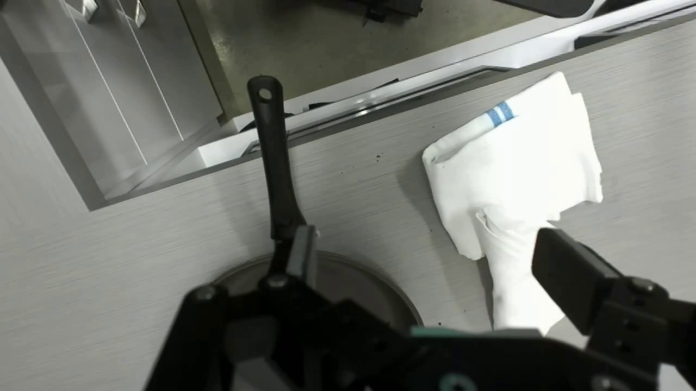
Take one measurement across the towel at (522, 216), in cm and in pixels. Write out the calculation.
Physical size ≈ 18.3 cm
Edge pixels: (457, 249), (600, 178)
Apparent size = √((600 - 457)² + (249 - 178)²) = 160 px
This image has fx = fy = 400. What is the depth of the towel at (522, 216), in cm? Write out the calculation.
Distance from the camera = focal length · physical size / apparent size = 400 · 18.3 / 160 = 45.8 cm
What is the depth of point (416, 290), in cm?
54.0
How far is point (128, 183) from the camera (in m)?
0.59
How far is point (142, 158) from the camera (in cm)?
69.6
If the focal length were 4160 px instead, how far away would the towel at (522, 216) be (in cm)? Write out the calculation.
Distance from the camera = focal length · physical size / apparent size = 4160 · 18.3 / 160 = 475.8 cm
